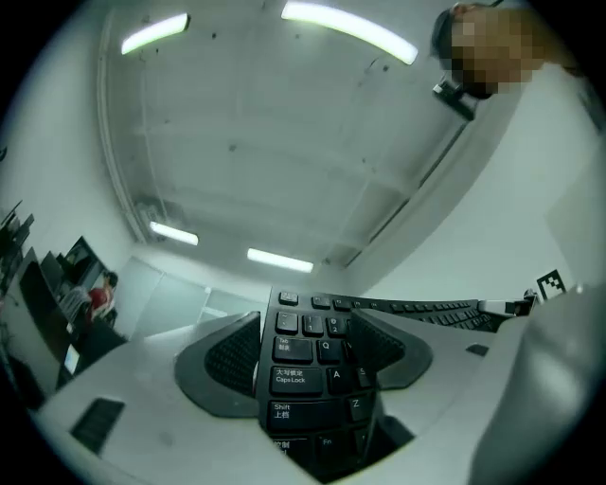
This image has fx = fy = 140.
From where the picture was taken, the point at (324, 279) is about 3305 millimeters away.
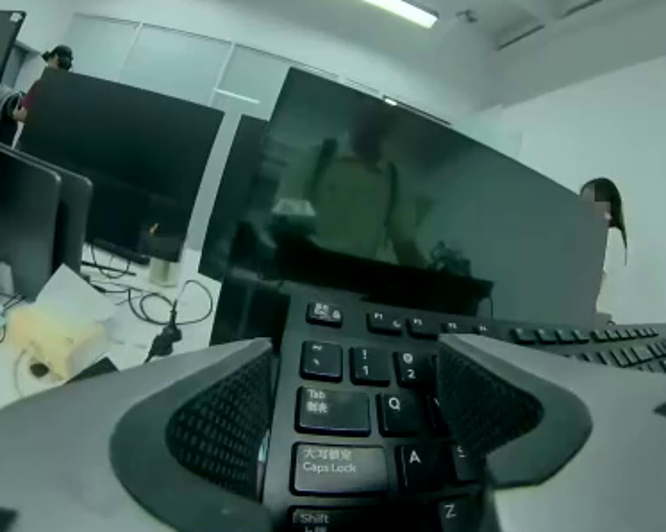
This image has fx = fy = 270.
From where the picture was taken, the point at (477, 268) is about 304 millimeters away.
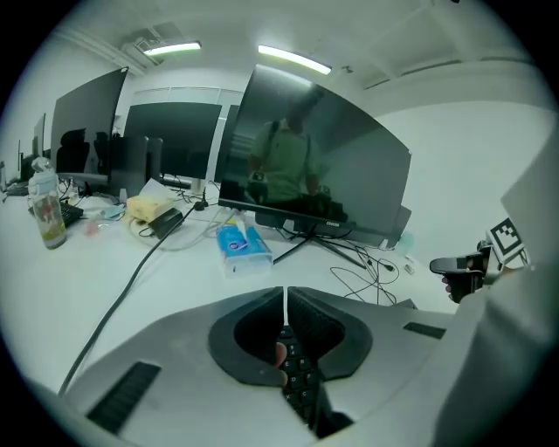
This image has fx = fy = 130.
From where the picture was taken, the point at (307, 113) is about 253 millimeters away.
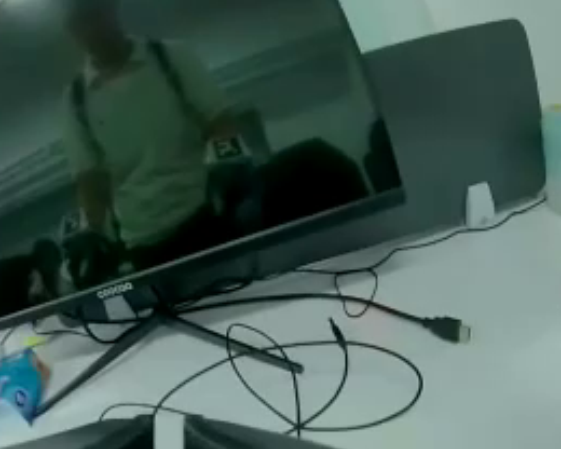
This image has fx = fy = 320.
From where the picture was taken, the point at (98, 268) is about 294 millimeters away.
